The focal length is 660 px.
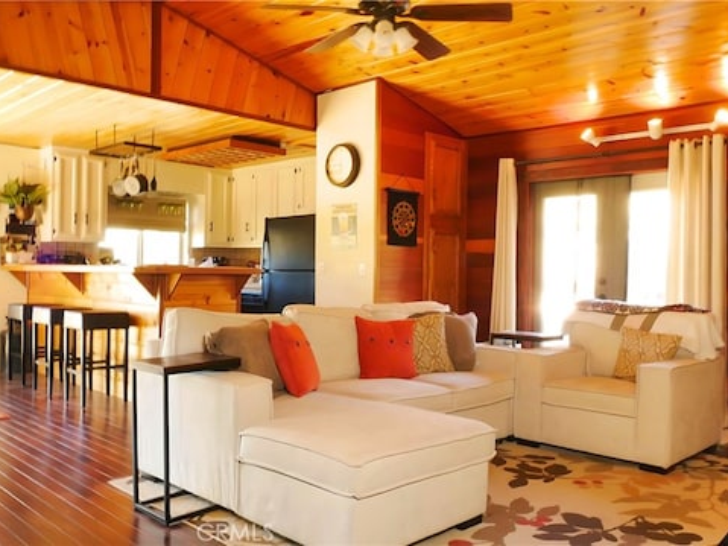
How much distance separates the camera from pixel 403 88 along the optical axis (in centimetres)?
556

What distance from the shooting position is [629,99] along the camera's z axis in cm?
523

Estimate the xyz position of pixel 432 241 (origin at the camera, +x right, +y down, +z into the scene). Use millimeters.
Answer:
(622, -292, 6048)

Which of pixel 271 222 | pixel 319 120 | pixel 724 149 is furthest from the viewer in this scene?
pixel 271 222

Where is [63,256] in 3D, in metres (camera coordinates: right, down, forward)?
(-3.36, -0.19, 7.21)

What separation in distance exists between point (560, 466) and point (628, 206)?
2708 millimetres

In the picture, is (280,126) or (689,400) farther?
(280,126)

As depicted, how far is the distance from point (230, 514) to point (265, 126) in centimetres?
389

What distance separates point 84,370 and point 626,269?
4.58m

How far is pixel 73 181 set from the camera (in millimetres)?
7111

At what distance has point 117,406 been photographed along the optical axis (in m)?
5.09

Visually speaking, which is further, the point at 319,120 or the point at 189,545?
the point at 319,120

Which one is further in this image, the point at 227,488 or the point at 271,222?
the point at 271,222

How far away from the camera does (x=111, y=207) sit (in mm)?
7571

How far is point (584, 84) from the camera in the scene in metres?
5.06

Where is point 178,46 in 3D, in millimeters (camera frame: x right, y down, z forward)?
(-1378, -1682, 4832)

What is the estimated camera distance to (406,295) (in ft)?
19.0

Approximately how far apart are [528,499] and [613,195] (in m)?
3.35

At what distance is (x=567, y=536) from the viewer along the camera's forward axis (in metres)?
2.80

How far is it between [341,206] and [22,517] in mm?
3596

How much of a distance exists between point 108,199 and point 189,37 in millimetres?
3251

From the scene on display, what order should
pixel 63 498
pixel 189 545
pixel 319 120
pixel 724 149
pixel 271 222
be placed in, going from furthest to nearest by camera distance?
pixel 271 222, pixel 319 120, pixel 724 149, pixel 63 498, pixel 189 545

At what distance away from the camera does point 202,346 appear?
3.31 m
